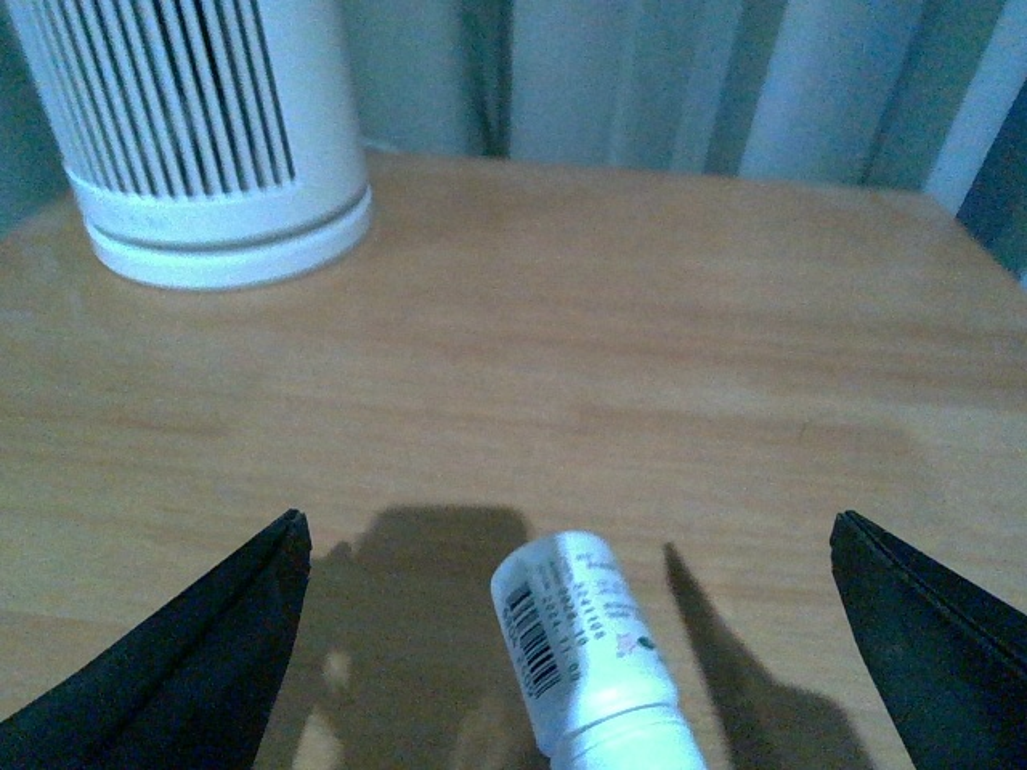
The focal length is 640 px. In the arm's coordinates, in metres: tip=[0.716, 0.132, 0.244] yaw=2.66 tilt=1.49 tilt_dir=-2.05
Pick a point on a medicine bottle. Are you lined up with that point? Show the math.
Medicine bottle: at (580, 653)
Where the gripper would land if lowered vertically: (556, 651)
Offset right in the picture ≈ 0.004 m
Offset up in the picture ≈ -0.001 m
Picture right, in the arm's axes = (cos(yaw), sin(yaw)) = (cos(2.66), sin(2.66)) = (-0.886, 0.463)
Picture up, in the arm's axes = (-sin(yaw), cos(yaw)) = (-0.463, -0.886)
Move = offset right × picture right + offset up × picture up = 0.004 × (-0.886, 0.463) + (-0.001) × (-0.463, -0.886) = (-0.003, 0.003) m
Goal = tip + move = (0.716, 0.132) + (-0.003, 0.003) = (0.713, 0.135) m
Length of the move = √((-0.003)² + 0.003²) = 0.004 m
Lined up (within 0.02 m)? 0.004 < 0.02, so yes
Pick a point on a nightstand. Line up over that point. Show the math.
Nightstand: at (674, 321)
Where the gripper would land if lowered vertically: (556, 651)
Offset right in the picture ≈ 0.054 m
Offset up in the picture ≈ 0.153 m
Picture right, in the arm's axes = (cos(yaw), sin(yaw)) = (cos(2.66), sin(2.66)) = (-0.886, 0.463)
Picture up, in the arm's axes = (-sin(yaw), cos(yaw)) = (-0.463, -0.886)
Move = offset right × picture right + offset up × picture up = 0.054 × (-0.886, 0.463) + 0.153 × (-0.463, -0.886) = (-0.119, -0.111) m
Goal = tip + move = (0.716, 0.132) + (-0.119, -0.111) = (0.597, 0.021) m
Length of the move = √((-0.119)² + (-0.111)²) = 0.163 m
Lined up before the move (within 0.02 m)? 0.163 ≥ 0.02, so no
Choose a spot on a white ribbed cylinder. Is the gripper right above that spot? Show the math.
White ribbed cylinder: at (199, 129)
Where the gripper would land if lowered vertically: (556, 651)
Offset right in the picture ≈ -0.120 m
Offset up in the picture ≈ 0.167 m
Picture right, in the arm's axes = (cos(yaw), sin(yaw)) = (cos(2.66), sin(2.66)) = (-0.886, 0.463)
Picture up, in the arm's axes = (-sin(yaw), cos(yaw)) = (-0.463, -0.886)
Move = offset right × picture right + offset up × picture up = -0.120 × (-0.886, 0.463) + 0.167 × (-0.463, -0.886) = (0.029, -0.204) m
Goal = tip + move = (0.716, 0.132) + (0.029, -0.204) = (0.745, -0.072) m
Length of the move = √(0.029² + (-0.204)²) = 0.206 m
Lined up (within 0.02 m)? 0.206 ≥ 0.02, so no
